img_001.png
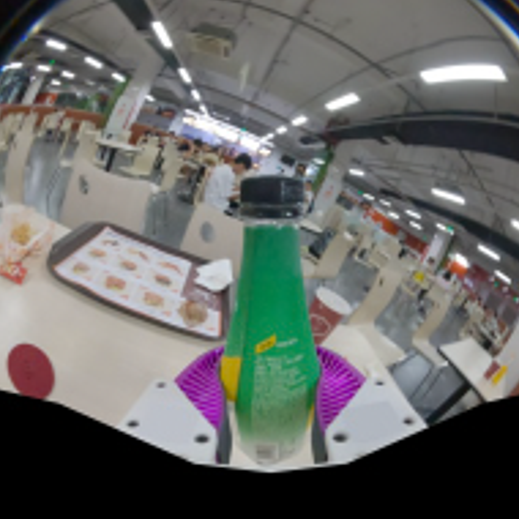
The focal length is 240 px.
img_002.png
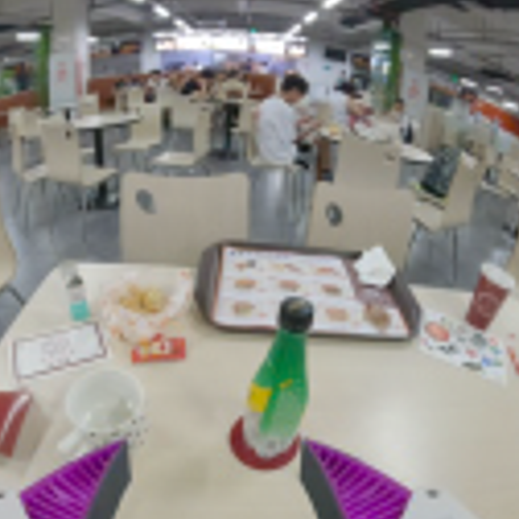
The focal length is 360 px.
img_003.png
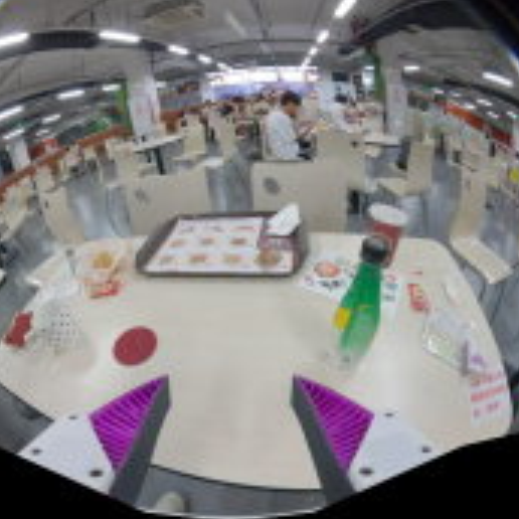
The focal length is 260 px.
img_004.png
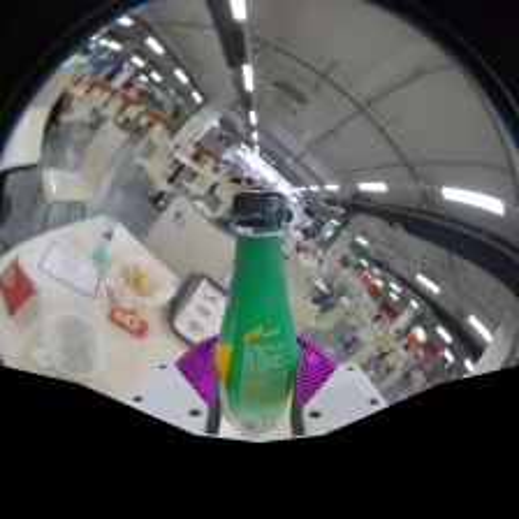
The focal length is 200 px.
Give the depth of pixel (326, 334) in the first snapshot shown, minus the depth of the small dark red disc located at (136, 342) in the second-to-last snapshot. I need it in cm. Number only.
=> 6.5
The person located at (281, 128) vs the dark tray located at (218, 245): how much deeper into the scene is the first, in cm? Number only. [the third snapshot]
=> 164.5
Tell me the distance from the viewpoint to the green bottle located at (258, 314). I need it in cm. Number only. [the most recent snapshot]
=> 9.3
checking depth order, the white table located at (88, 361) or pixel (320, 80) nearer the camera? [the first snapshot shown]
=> white table located at (88, 361)
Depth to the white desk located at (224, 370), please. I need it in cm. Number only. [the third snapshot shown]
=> 38.0
